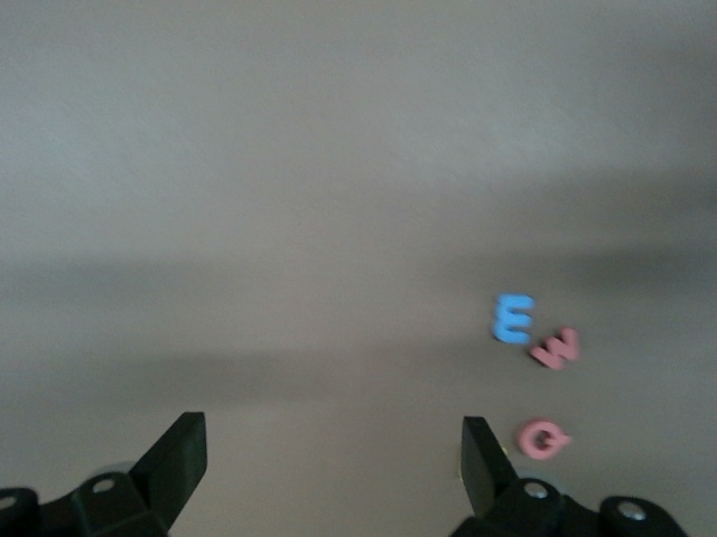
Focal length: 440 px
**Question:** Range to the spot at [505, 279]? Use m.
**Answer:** 0.327

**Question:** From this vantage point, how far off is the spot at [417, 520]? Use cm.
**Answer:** 35.6

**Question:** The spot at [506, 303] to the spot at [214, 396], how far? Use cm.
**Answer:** 23.1

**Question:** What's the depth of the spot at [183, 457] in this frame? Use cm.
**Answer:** 13.1

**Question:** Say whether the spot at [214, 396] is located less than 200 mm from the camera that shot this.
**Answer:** No

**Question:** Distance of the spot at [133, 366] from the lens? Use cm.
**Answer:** 31.9

